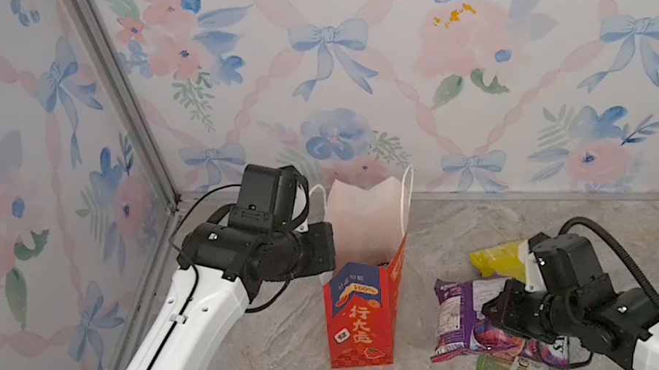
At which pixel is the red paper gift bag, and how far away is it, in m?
(362, 291), 0.820 m
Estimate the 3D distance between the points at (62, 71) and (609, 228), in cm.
107.5
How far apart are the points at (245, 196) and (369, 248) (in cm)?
43.0
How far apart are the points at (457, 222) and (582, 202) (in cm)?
29.2
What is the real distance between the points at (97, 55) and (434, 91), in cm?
61.1
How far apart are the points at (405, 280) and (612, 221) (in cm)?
48.4
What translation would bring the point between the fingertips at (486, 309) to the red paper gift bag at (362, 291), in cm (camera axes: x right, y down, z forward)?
-18.7, -2.8, -0.8
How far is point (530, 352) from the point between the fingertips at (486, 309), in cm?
18.0
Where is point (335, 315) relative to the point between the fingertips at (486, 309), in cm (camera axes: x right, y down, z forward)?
-23.1, 1.0, 0.8
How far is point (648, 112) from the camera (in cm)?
110.3
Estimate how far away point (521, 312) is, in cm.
72.3
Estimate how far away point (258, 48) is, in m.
1.000
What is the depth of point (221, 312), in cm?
50.0
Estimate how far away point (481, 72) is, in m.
1.038
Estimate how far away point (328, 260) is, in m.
0.700
